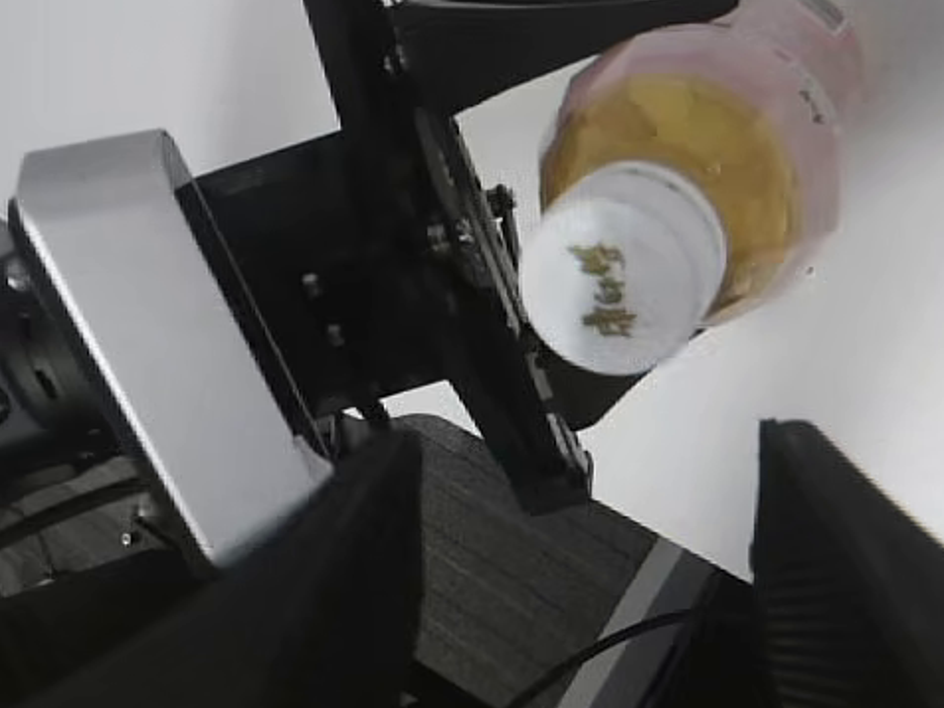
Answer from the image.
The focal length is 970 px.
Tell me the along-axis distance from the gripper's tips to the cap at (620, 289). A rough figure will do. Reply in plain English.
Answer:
The cap at (620, 289): 2 inches.
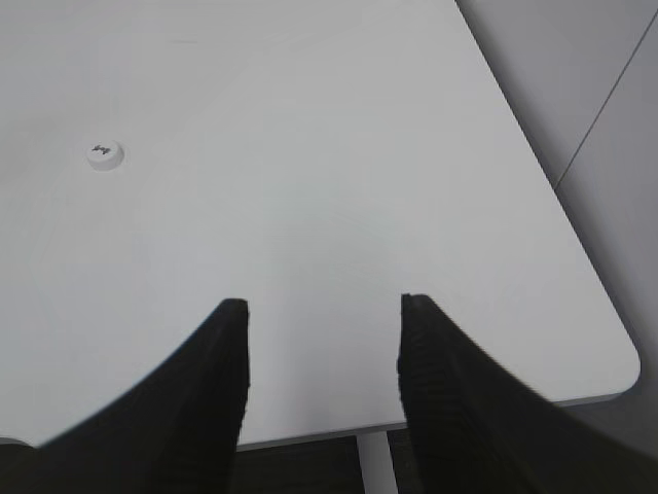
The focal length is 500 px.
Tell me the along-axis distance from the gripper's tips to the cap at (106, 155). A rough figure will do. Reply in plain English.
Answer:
The cap at (106, 155): 13 inches.
